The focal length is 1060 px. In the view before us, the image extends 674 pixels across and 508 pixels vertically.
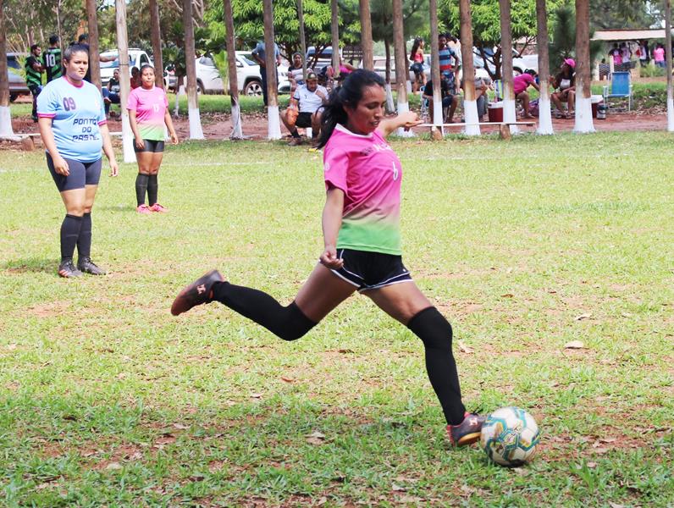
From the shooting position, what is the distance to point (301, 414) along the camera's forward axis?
224 inches

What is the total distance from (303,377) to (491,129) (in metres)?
22.3

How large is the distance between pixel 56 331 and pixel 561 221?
6304 mm

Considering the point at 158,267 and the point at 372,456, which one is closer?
the point at 372,456

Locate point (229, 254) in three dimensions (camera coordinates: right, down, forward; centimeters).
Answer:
(-108, 0, 1063)

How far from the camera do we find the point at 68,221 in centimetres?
948

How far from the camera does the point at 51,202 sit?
15.1 metres

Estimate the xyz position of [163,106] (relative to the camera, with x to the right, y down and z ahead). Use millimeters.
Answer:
(-2237, -1909, 13680)

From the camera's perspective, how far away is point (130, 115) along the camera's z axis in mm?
13414

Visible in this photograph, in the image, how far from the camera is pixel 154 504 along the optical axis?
180 inches

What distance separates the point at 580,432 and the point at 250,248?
608cm

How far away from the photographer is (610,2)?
191 ft

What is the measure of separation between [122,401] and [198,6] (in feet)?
155

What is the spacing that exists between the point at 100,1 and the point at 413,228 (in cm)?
4253

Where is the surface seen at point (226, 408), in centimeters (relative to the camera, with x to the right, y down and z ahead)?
(-61, 85, 586)

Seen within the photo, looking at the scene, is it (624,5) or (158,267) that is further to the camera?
(624,5)

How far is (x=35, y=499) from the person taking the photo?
461 centimetres

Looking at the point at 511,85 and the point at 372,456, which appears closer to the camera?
the point at 372,456

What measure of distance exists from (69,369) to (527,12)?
3669 centimetres

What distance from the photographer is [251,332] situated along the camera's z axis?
24.7 feet

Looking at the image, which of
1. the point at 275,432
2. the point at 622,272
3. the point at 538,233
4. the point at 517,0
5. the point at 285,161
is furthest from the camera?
the point at 517,0

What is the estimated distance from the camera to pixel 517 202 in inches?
535

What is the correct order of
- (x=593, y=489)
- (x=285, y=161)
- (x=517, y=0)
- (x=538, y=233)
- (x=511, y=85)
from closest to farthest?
1. (x=593, y=489)
2. (x=538, y=233)
3. (x=285, y=161)
4. (x=511, y=85)
5. (x=517, y=0)
